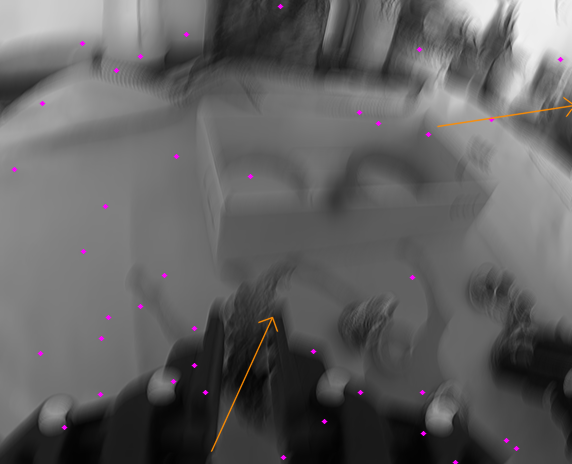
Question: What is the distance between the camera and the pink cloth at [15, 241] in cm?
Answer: 16.5 cm

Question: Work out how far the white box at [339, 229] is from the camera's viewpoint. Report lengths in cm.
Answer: 19.0 cm

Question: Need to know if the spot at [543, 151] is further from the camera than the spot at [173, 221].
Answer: Yes

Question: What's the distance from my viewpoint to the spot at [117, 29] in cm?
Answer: 29.8 cm

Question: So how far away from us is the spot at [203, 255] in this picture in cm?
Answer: 18.9 cm

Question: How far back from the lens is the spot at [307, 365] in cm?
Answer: 9.1 cm

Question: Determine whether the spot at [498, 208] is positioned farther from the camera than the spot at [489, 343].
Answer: Yes

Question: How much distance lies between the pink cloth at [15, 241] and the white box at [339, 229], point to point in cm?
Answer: 18.8 cm

